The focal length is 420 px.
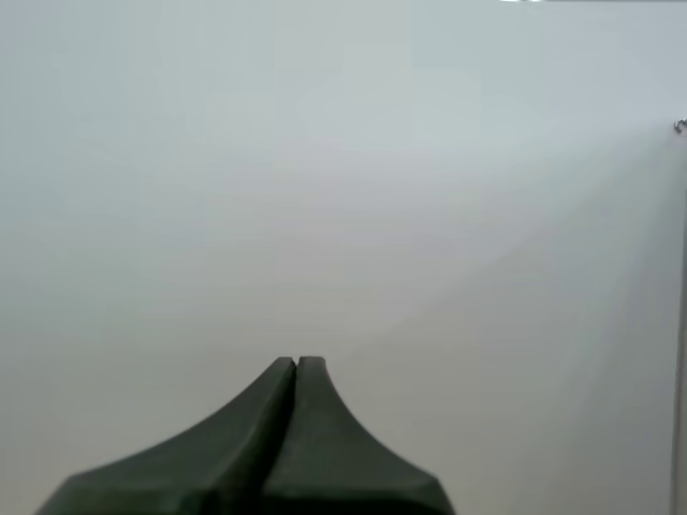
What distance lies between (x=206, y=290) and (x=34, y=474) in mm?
356

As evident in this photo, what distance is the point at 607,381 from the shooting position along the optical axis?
547 millimetres

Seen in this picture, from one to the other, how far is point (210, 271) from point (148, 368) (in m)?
0.157

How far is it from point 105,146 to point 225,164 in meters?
0.158

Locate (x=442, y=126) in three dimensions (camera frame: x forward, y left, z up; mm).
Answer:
(532, -124, 174)

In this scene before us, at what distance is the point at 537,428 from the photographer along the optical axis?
55.1cm

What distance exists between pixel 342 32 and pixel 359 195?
0.210 m

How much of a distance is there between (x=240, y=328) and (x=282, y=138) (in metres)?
0.253

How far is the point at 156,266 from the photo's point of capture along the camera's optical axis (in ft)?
1.776

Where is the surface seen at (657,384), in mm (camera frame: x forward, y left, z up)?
(547, -413, -164)

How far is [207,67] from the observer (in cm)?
53.0

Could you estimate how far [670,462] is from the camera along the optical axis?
0.552 m

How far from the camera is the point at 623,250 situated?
53.9 cm

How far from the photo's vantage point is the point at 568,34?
52.9 cm

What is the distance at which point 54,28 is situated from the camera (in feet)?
1.734

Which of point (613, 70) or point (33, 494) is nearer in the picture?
point (613, 70)

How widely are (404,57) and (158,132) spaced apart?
1.084 feet

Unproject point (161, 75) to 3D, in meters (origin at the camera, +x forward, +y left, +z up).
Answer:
(0.530, 0.237, 0.240)

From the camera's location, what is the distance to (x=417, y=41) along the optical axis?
529 millimetres
